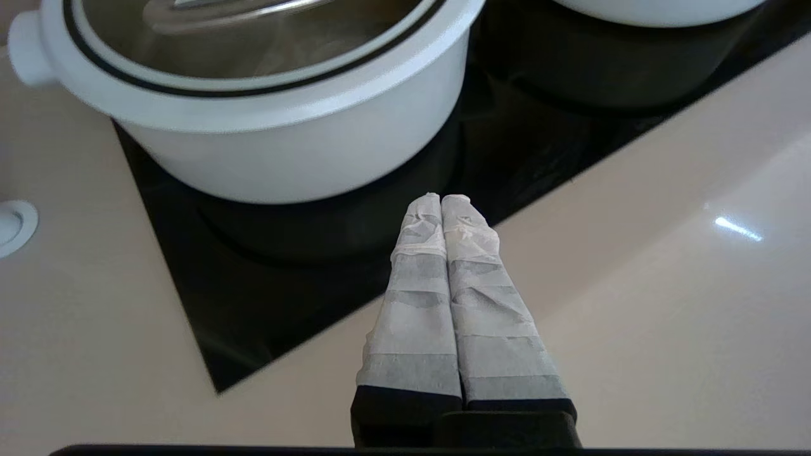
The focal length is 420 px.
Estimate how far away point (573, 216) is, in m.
0.361
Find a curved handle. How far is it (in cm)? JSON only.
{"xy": [181, 19], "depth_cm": 42.0}
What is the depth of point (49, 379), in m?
0.295
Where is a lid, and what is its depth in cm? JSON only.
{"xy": [204, 45], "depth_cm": 42.5}
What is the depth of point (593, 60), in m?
0.440
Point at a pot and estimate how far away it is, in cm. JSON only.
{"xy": [277, 125], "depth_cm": 24.4}
